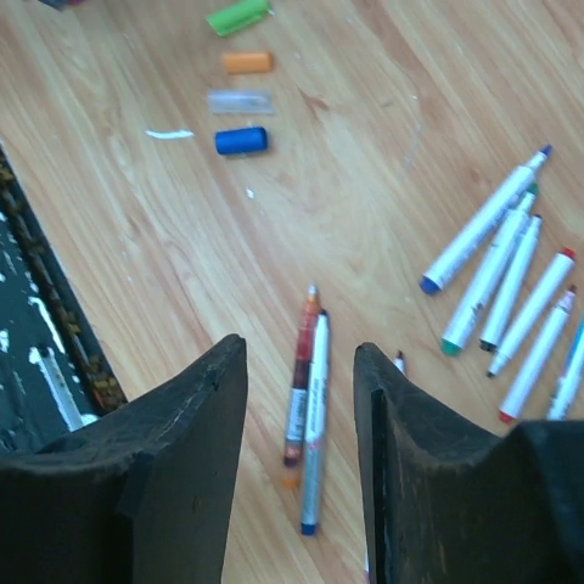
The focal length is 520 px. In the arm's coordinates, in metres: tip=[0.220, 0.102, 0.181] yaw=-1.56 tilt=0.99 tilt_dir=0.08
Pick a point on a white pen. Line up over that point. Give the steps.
White pen: pixel (444, 268)
Going straight down, the gripper lands at: (343, 349)
Offset right in the picture ≈ 0.061 m
Offset up in the picture ≈ 0.046 m
Picture right, in the arm's axes = (cos(yaw), sin(yaw)) = (cos(-1.56), sin(-1.56)) = (0.011, -1.000)
Picture up, in the arm's axes = (-sin(yaw), cos(yaw)) = (1.000, 0.011)
Move = offset right × picture right + offset up × picture up = 0.061 × (0.011, -1.000) + 0.046 × (1.000, 0.011) = (0.047, -0.060) m
Target = tip + move = (0.220, 0.102) + (0.047, -0.060) = (0.267, 0.042) m
Distance to move = √(0.047² + (-0.060)²) = 0.076 m
Lined up before moving (within 0.02 m)? 0.076 ≥ 0.02, so no
